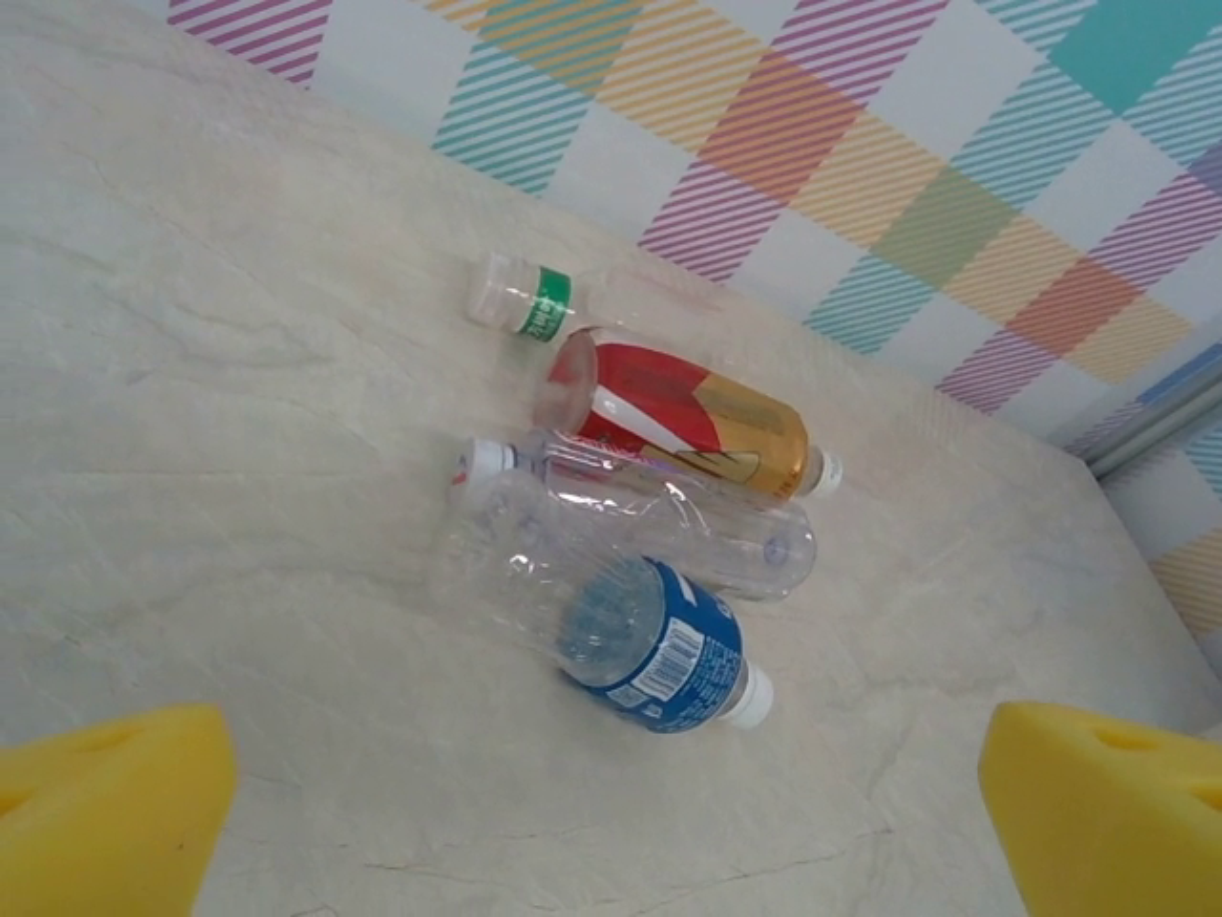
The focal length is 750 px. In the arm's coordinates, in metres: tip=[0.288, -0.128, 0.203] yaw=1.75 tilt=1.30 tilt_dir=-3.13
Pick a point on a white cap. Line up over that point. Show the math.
White cap: pixel (753, 705)
Spot straight below the gripper: below the image
Offset right in the image ≈ 0.166 m
Offset up in the image ≈ 0.116 m
Image right, in the arm's axes = (cos(yaw), sin(yaw)) = (cos(1.75), sin(1.75)) = (-0.178, 0.984)
Image up, in the arm's axes = (-sin(yaw), cos(yaw)) = (-0.984, -0.178)
Move = offset right * image right + offset up * image up = 0.166 * (-0.178, 0.984) + 0.116 * (-0.984, -0.178) = (-0.144, 0.143) m
Target = tip + move = (0.288, -0.128) + (-0.144, 0.143) = (0.144, 0.015) m
Length of the move = sqrt((-0.144)^2 + 0.143^2) = 0.203 m
Lined up before the move (within 0.02 m)? 0.203 >= 0.02, so no
